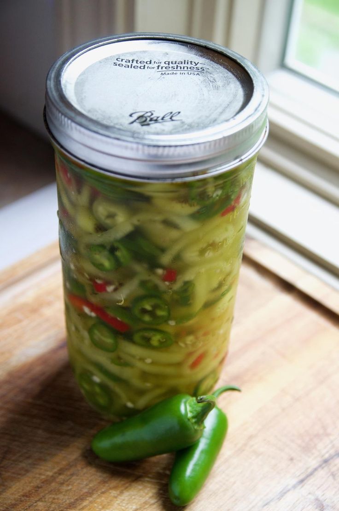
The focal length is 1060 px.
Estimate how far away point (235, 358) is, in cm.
56.1
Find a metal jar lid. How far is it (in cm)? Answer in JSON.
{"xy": [156, 106], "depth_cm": 44.2}
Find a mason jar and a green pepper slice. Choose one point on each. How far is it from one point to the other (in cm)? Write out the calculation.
Mason jar: pixel (152, 208), depth ≈ 43.5 cm
Green pepper slice: pixel (109, 256), depth ≈ 45.5 cm
Difference in the image plane ≈ 2.8 cm
Depth difference = 45.5 - 43.5 = 2.0 cm
Total distance = √(difference in the image plane² + depth difference²) = √(2.8² + 2.0²) = 3.4 cm
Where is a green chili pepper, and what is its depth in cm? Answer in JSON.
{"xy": [154, 430], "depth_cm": 48.7}
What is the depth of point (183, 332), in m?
0.484
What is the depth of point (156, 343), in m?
0.483
